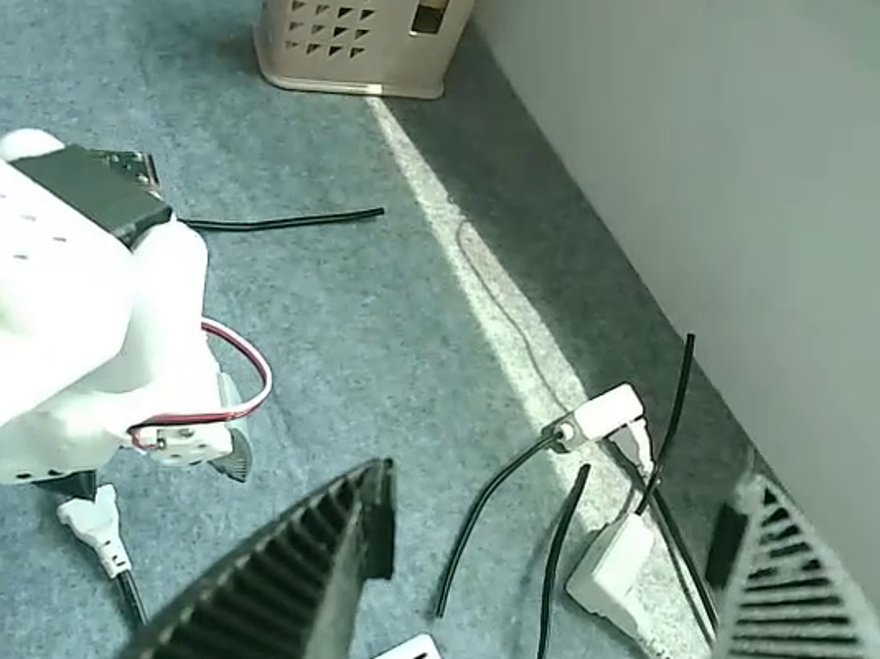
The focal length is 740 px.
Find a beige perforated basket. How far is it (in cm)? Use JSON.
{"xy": [368, 15], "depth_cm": 49.9}
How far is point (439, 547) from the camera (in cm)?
38.3
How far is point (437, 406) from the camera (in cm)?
42.9
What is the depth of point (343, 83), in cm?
54.2
